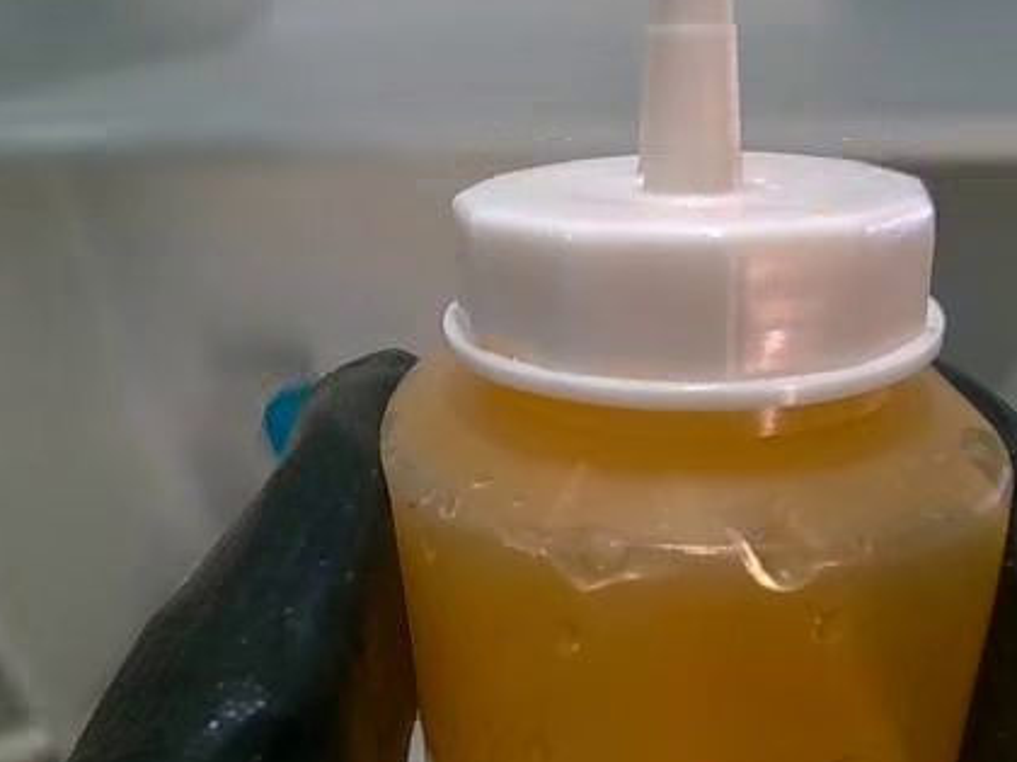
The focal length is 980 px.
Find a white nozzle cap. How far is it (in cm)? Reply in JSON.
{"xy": [693, 274], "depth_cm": 5.7}
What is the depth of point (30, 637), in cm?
31.9
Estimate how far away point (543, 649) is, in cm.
6.1
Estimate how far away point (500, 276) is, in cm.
6.2
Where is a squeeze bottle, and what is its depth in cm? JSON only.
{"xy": [703, 506], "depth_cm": 5.8}
